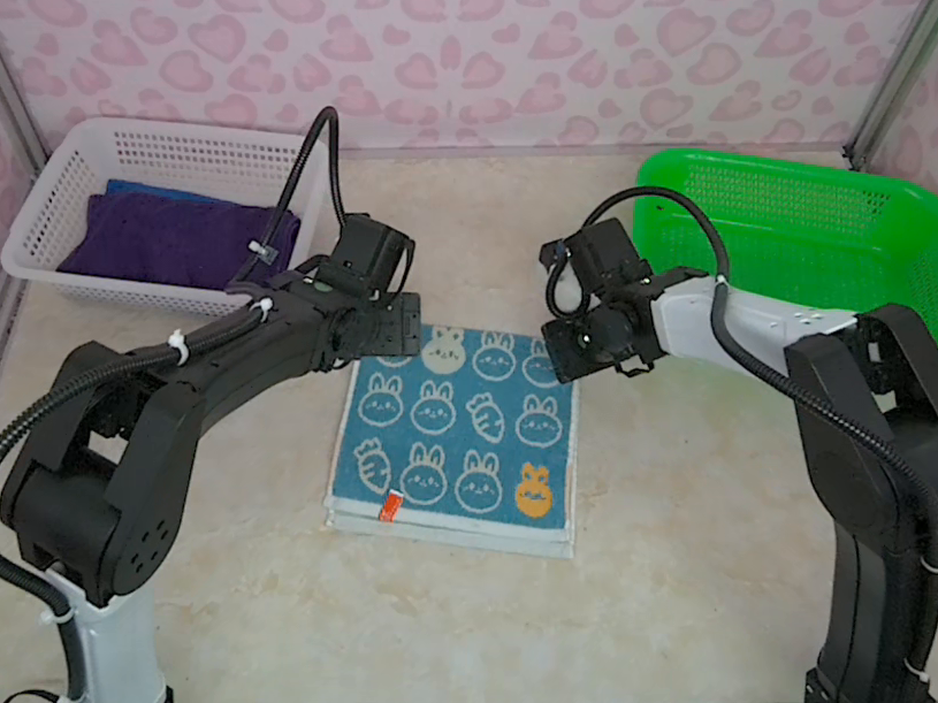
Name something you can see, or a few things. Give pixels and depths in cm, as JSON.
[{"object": "blue towel", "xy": [114, 185], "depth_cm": 116.8}, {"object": "purple towel", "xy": [129, 237], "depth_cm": 108.4}]
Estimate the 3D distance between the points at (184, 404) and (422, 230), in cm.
66.7
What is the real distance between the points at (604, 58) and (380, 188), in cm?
35.0
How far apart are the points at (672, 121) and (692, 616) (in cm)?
67.0
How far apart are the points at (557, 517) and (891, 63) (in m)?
0.760
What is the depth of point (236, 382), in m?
0.581
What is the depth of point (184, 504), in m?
0.533
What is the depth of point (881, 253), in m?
1.099
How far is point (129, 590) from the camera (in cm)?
51.1
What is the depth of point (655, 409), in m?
0.978
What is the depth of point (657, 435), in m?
0.960
